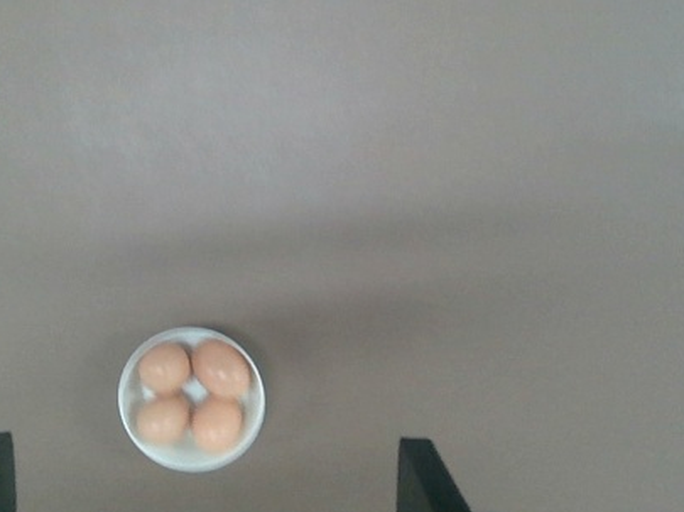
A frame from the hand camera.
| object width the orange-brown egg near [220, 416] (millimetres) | 41 |
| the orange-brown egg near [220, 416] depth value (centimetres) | 54 |
